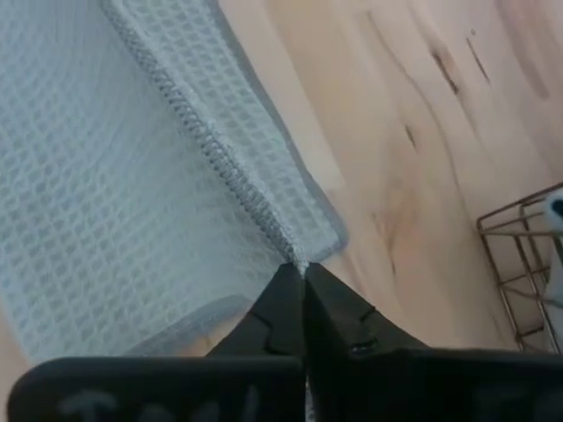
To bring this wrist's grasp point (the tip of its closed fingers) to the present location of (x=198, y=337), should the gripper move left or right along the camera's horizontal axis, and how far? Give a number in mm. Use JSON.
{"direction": "left", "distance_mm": 44}

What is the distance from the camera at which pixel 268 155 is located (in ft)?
0.653

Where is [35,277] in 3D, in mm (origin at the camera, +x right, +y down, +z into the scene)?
(-118, 32, 174)

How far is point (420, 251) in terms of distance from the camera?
204 millimetres

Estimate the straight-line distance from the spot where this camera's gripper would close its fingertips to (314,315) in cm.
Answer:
2.7

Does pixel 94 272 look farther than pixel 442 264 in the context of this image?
No

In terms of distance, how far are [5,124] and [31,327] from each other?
0.101 meters

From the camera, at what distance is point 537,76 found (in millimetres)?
225

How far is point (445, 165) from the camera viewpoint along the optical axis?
212 mm

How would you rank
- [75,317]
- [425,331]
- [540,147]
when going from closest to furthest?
1. [75,317]
2. [425,331]
3. [540,147]

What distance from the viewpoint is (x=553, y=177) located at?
0.218 metres

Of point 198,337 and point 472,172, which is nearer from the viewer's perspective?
point 198,337

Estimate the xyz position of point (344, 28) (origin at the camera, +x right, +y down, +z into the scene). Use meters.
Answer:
(0.035, -0.102, 0.215)

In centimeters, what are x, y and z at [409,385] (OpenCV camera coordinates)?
(1.4, 2.0, 4.4)

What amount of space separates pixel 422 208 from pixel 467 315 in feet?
0.198

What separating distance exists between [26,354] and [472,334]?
0.726 feet

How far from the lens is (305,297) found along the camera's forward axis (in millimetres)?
89

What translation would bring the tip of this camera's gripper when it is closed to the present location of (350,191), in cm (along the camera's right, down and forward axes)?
(3.2, -2.9, 9.4)

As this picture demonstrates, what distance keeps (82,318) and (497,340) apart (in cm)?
20.9

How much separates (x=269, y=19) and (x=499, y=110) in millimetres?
138

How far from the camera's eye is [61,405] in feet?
0.114

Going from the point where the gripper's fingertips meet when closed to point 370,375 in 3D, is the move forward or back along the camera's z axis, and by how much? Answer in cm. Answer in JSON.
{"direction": "back", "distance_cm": 5.4}

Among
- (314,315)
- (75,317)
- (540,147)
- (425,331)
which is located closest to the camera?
(314,315)

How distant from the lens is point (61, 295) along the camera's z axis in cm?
17.4

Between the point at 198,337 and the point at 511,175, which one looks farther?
the point at 511,175

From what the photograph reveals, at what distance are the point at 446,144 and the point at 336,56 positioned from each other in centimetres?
7.7

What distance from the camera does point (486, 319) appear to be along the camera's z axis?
0.667 ft
